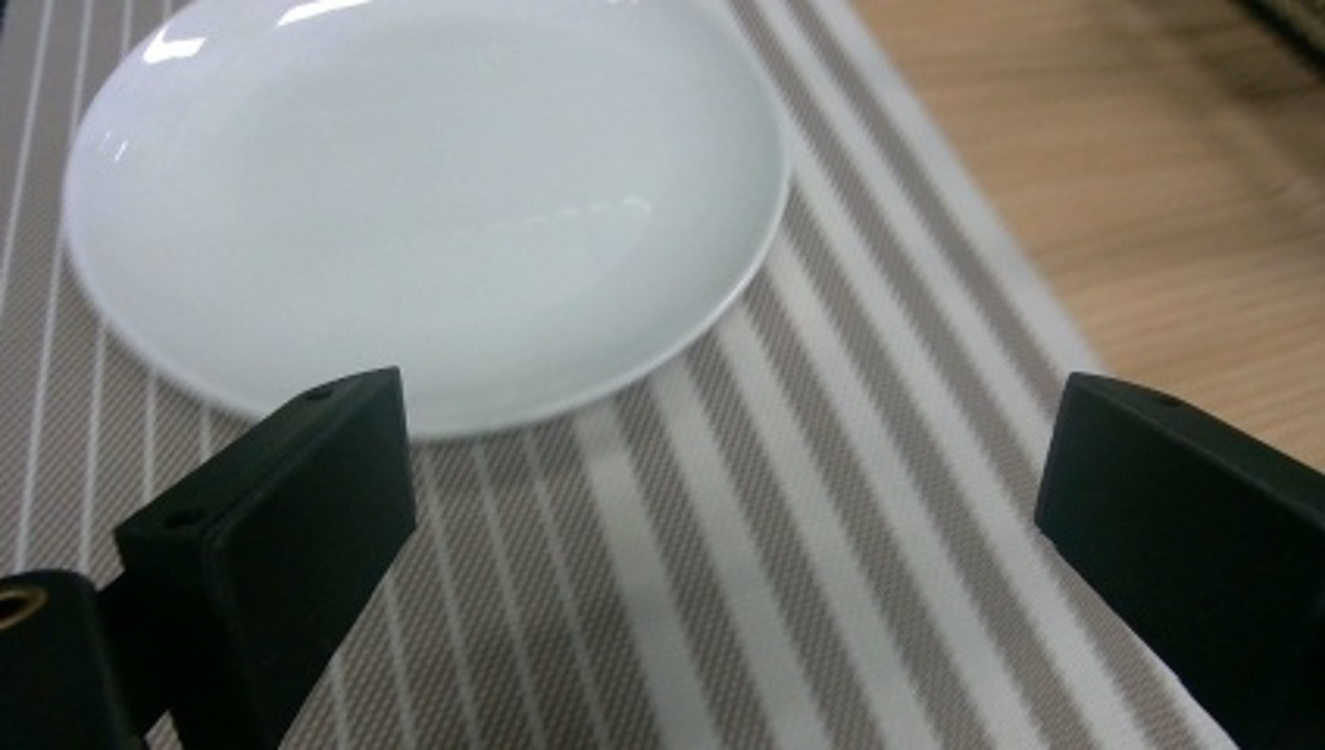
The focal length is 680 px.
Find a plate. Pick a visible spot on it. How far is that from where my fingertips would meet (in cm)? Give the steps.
Where the fingertips would meet: at (724, 414), depth ≈ 11.2 cm
Plate: at (423, 189), depth ≈ 20.7 cm
Ahead = object depth − fingertip depth = 20.7 − 11.2 = 9.5 cm
Right of the fingertips ≈ -8.3 cm
Down from the fingertips ≈ -6.4 cm
Total distance = √(ahead² + right² + down²) = √(9.5² + (-8.3)² + (-6.4)²) = 14.1 cm
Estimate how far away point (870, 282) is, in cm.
20.5
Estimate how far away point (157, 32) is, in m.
0.213
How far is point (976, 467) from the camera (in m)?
0.178
